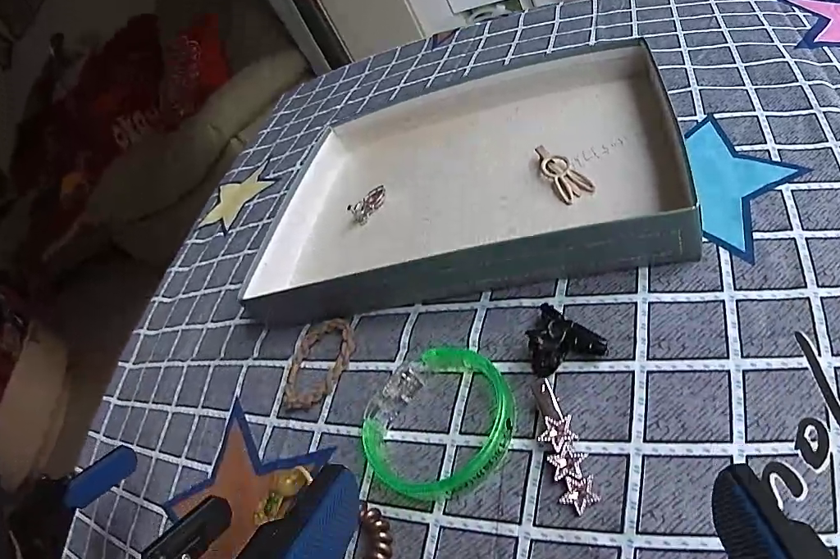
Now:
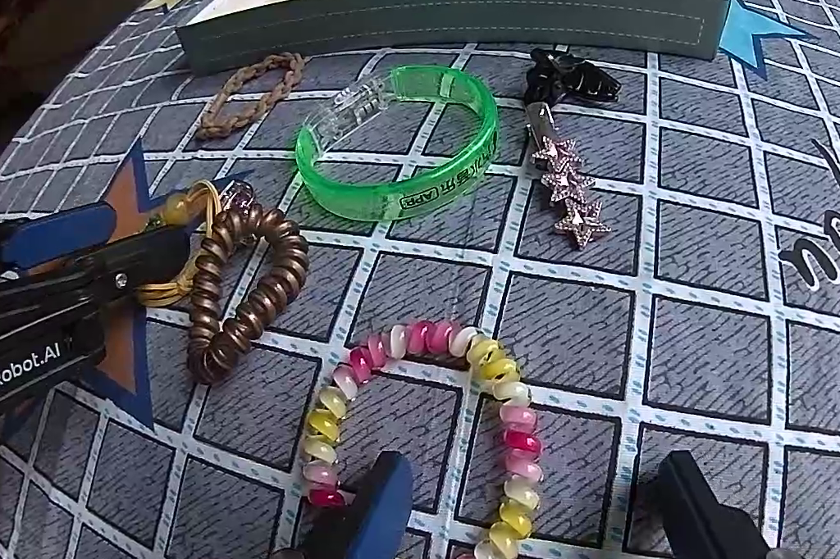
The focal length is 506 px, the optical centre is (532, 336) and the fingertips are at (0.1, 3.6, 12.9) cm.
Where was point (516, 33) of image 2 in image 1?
[520, 279]
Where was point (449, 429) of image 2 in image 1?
out of view
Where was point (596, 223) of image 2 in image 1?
[591, 493]
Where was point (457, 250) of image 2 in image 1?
[493, 523]
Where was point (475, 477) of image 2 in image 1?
out of view
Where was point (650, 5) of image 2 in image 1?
[631, 231]
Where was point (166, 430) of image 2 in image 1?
out of view
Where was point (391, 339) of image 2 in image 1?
out of view
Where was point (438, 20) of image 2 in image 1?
[455, 282]
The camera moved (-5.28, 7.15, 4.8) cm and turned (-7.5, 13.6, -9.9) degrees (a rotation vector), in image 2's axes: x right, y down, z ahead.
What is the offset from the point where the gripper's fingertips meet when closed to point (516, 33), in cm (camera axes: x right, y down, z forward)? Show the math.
Match in image 1: (520, 279)
Lens distortion: too large to triangulate
Estimated depth ~ 20.6 cm
Right of the camera ~ -0.8 cm
Down from the camera ~ -14.2 cm
From the fingertips = (right, down, depth) - fingertips = (-0.8, -14.2, 20.6) - (0.1, 3.6, 12.9) = (-0.9, -17.8, 7.7) cm
Would the fingertips close on that exact spot? no
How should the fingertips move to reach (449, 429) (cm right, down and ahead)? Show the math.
Match in image 1: out of view, so can't triangulate
Estimated depth ~ 12.9 cm
Right of the camera = (x - centre x) * depth / focal length = (449 - 532) * 12.9 / 506 = -2.1 cm
Down from the camera = (y - centre y) * depth / focal length = (429 - 336) * 12.9 / 506 = 2.4 cm
From the fingertips = (right, down, depth) - fingertips = (-2.1, 2.4, 12.9) - (0.1, 3.6, 12.9) = (-2.2, -1.2, 0.0) cm
Would the fingertips close on that exact spot? maybe
